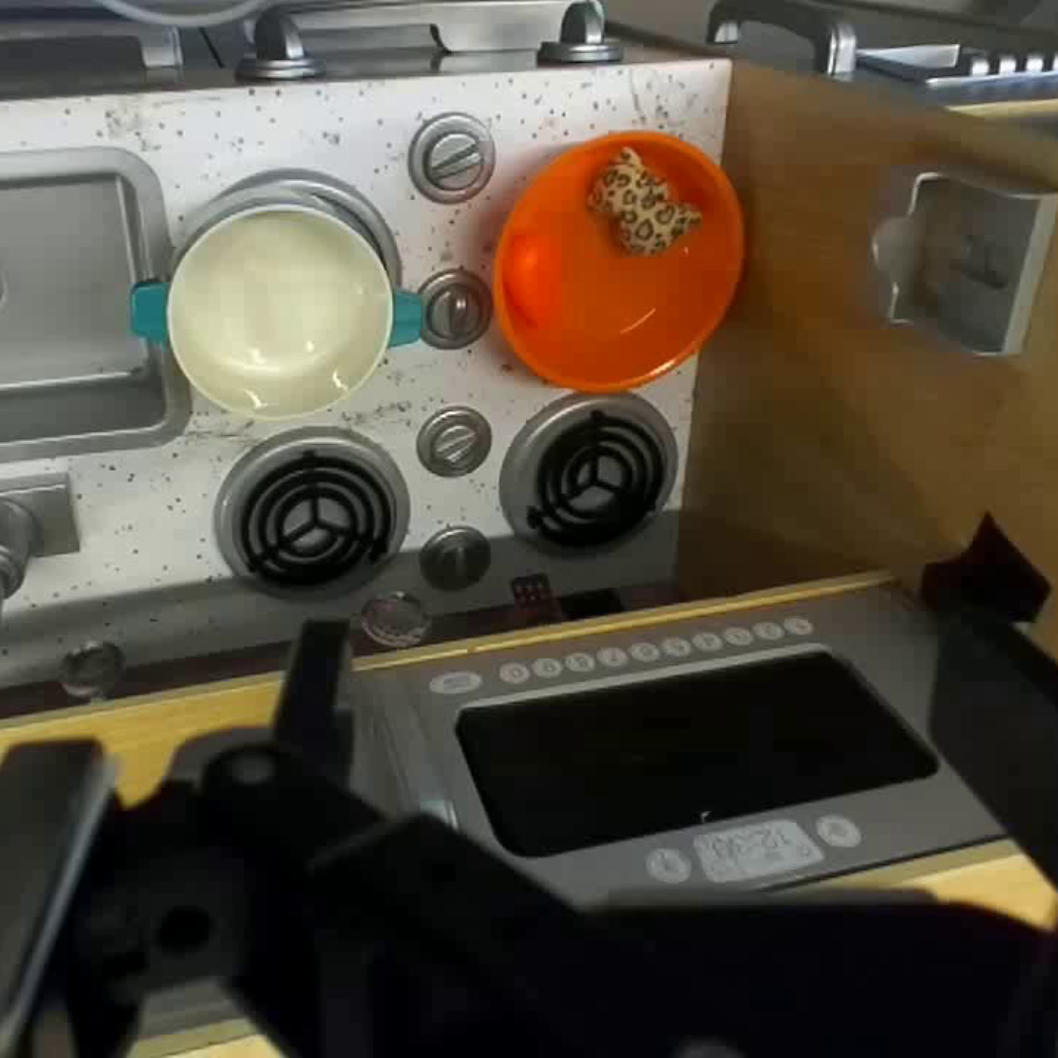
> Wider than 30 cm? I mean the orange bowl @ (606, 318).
No.
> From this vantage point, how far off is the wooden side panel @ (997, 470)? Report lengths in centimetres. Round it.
51 cm, roughly.
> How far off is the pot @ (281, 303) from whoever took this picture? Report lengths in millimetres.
About 644 mm from the camera.
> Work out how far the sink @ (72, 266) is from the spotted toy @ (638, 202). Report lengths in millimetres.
approx 357 mm
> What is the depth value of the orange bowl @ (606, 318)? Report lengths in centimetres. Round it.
Maybe 71 cm.
